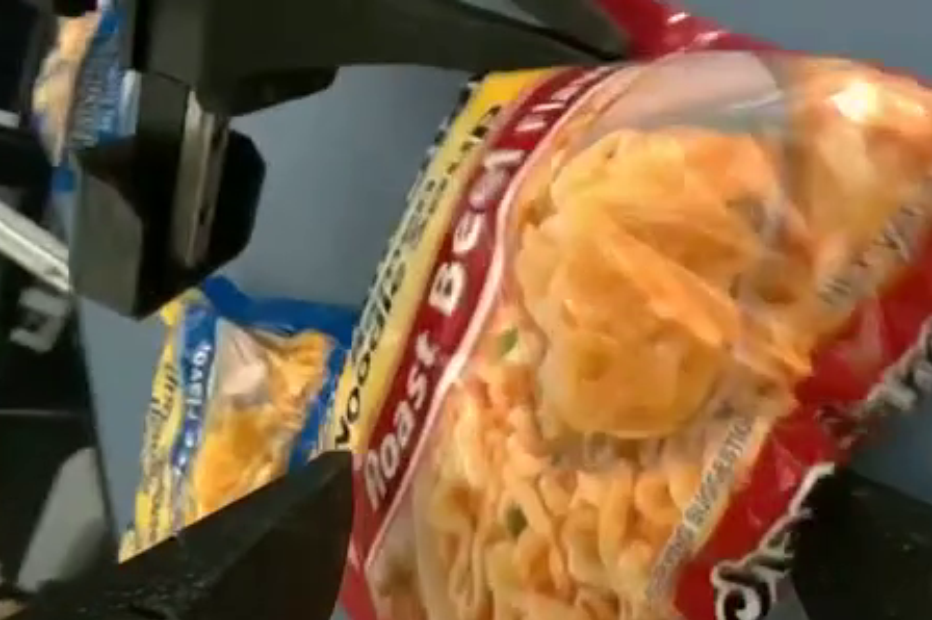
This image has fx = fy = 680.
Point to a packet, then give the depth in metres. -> (687, 356), 0.08 m
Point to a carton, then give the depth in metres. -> I don't see a carton.
